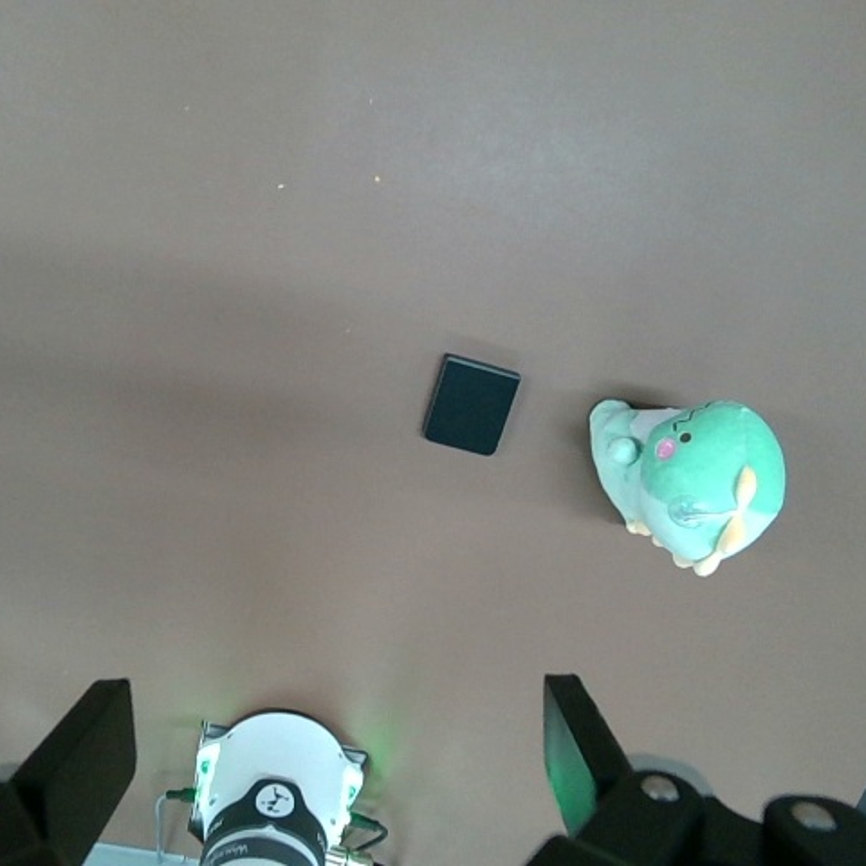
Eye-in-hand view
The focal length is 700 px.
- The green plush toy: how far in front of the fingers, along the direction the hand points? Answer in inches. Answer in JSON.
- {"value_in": 13.5}
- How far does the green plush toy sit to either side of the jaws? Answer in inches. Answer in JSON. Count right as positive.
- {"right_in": 9.4}
